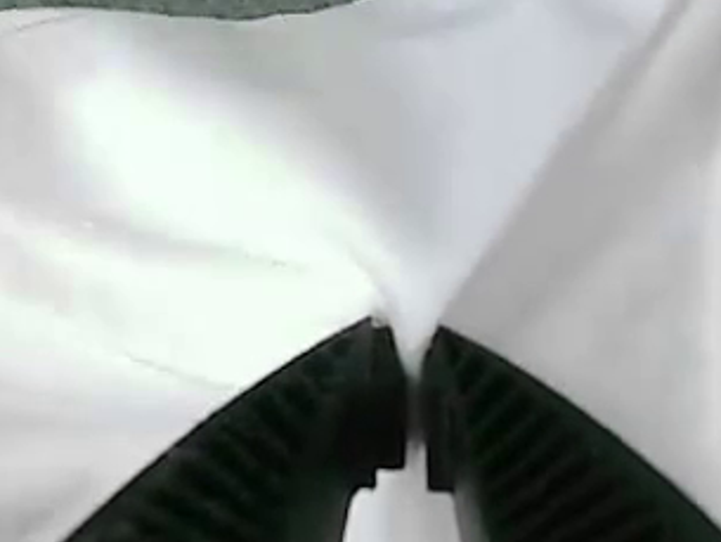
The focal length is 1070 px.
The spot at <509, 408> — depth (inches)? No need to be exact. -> Its depth is about 5 in.
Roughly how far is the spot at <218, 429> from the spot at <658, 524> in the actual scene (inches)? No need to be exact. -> roughly 2 in
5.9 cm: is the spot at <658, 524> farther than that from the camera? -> Yes.
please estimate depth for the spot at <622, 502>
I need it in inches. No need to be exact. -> The spot at <622, 502> sits about 4 in away.
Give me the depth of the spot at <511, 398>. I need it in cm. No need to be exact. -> The spot at <511, 398> sits about 12 cm away.
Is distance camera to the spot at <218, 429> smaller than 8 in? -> Yes.
